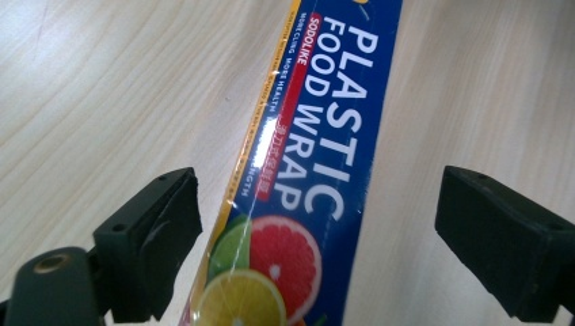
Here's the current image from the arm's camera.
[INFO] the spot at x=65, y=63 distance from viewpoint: 17.2 centimetres
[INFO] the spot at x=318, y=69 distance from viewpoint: 11.9 centimetres
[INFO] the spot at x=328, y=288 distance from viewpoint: 9.4 centimetres
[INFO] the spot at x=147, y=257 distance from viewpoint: 6.5 centimetres
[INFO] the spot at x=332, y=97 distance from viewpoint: 11.6 centimetres
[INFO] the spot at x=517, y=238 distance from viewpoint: 6.6 centimetres
